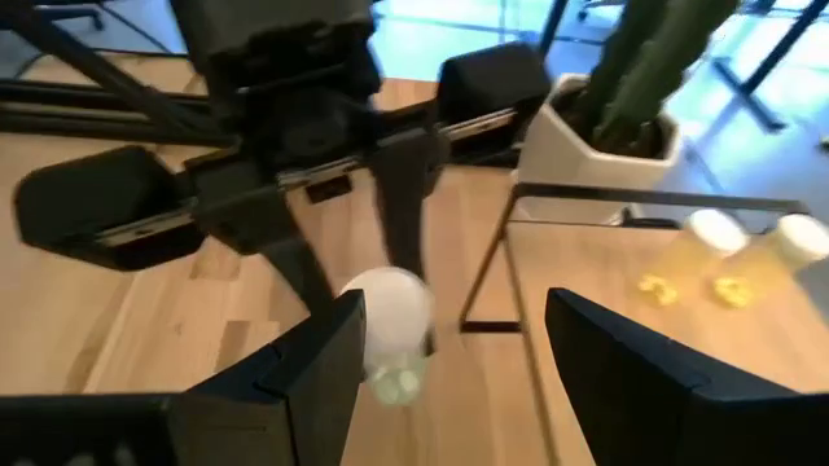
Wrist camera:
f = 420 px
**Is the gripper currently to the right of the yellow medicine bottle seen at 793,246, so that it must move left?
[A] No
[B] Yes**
A

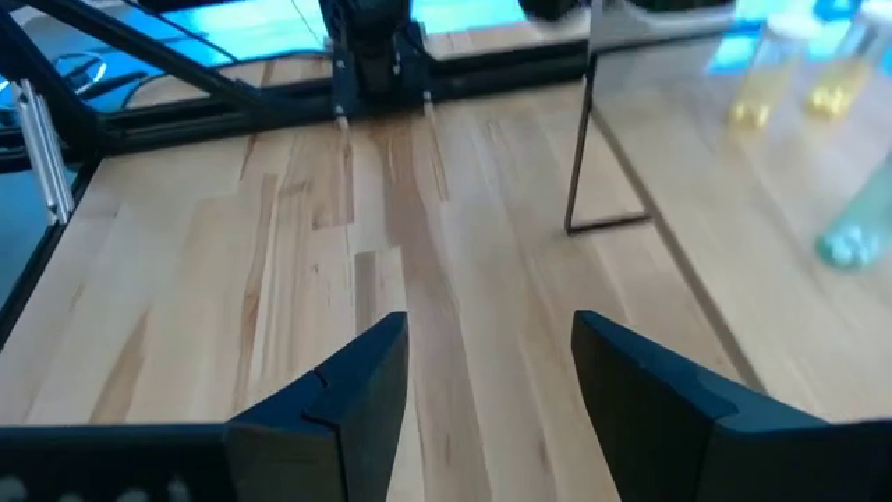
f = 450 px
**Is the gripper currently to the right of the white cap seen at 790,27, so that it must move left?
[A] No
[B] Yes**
A

